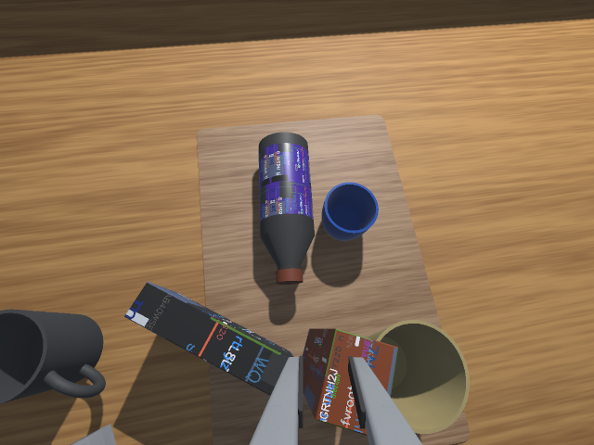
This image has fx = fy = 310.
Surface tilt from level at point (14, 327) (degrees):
90
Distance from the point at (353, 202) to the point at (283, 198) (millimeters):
102
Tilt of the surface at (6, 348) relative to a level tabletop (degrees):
90
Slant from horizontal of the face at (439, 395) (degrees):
82
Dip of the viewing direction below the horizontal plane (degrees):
71
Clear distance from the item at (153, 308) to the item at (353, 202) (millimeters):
137
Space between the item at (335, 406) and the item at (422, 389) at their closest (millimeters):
3
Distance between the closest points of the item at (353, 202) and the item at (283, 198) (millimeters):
11
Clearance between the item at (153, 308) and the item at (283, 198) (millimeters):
57
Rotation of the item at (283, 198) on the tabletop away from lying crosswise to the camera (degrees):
87
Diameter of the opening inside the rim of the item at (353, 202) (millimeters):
56
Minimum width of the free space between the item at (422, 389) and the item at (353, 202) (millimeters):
101
